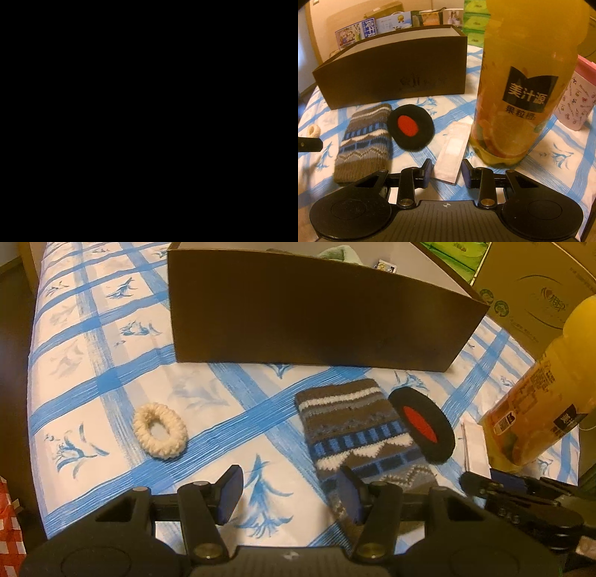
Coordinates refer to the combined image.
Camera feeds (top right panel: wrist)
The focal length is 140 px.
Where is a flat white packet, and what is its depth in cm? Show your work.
Pixel: (452, 149)
Edge pixels: (442, 146), (464, 153)
Span in the image = √((464 - 442)² + (153 - 146)²) = 23 px
Actual span ≈ 2.9 cm
Depth = focal length × actual span / span in the image = 140 × 2.9 / 23 = 17.7 cm
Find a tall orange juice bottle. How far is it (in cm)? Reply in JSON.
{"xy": [525, 92], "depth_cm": 8.5}
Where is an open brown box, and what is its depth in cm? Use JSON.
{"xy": [390, 74], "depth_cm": 22.4}
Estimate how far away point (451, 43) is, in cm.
19.5
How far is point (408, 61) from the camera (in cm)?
21.1
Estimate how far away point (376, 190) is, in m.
0.07
